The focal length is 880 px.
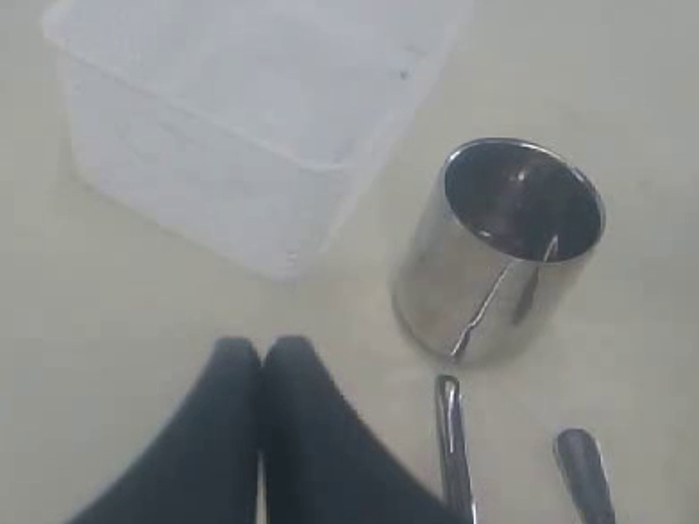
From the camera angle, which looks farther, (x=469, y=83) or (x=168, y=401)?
(x=469, y=83)

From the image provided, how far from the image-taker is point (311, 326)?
15.62 inches

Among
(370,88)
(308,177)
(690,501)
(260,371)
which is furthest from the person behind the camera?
(370,88)

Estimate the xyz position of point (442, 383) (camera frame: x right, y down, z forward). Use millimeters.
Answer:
(39, 52, 391)

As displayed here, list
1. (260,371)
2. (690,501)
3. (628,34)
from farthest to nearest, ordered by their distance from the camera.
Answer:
(628,34)
(690,501)
(260,371)

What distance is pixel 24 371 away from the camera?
0.354 m

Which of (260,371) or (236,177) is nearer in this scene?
(260,371)

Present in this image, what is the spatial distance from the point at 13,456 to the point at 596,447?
0.235m

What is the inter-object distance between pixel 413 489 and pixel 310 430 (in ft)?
0.049

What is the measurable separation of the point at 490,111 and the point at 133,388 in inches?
10.89

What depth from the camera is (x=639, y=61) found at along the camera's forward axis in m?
0.587

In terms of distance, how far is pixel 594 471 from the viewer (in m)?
0.380

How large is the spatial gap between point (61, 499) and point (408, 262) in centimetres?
17.0

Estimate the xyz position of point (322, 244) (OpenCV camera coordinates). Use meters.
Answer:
(-0.012, -0.008, 0.398)

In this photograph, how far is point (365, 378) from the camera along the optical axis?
0.386 m

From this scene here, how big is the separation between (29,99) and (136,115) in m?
0.132

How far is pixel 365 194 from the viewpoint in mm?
458

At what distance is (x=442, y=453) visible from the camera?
371 mm

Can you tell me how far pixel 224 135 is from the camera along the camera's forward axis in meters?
0.336

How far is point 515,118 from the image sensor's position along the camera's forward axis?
52.5cm

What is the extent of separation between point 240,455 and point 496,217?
0.321m

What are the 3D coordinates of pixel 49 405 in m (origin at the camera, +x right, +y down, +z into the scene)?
(-0.119, 0.057, 0.347)

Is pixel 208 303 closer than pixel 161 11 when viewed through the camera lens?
Yes
